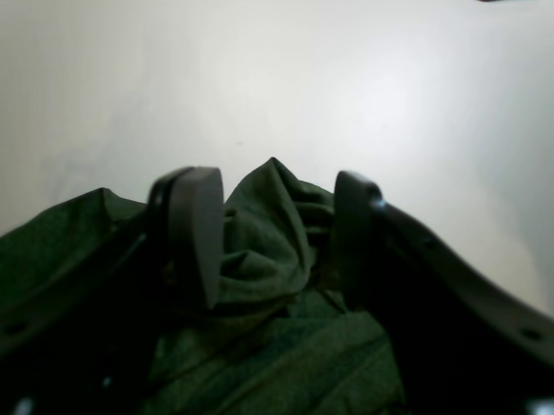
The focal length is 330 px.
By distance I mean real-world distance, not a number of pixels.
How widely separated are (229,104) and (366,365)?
0.215 meters

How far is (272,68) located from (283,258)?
174 millimetres

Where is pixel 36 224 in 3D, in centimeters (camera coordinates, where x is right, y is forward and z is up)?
(-16.3, 21.9, -1.2)

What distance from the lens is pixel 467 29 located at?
0.305 meters

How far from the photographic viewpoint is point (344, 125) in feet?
0.874

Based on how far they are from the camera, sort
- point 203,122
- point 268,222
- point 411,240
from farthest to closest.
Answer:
point 203,122, point 268,222, point 411,240

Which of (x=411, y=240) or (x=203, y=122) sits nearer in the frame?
(x=411, y=240)

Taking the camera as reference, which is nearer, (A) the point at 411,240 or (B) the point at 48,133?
(A) the point at 411,240

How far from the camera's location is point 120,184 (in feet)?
0.787

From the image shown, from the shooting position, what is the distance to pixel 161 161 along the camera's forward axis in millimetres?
247

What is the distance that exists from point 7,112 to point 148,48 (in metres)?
0.119

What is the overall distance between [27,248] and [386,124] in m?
0.278

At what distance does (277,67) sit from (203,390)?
24.8 centimetres

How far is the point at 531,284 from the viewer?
0.239 m

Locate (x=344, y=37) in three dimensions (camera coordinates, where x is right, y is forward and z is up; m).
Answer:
(0.060, 0.293, 0.152)

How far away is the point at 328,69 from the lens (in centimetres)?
28.1

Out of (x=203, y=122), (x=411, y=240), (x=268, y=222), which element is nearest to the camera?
(x=411, y=240)

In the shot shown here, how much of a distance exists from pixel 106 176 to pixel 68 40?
0.131m

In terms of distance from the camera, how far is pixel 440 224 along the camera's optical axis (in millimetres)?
248

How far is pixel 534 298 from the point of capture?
0.775 ft

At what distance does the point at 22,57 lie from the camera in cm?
26.5

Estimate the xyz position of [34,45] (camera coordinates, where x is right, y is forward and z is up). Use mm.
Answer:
(-201, 269, 134)

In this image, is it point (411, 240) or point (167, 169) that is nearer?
point (411, 240)
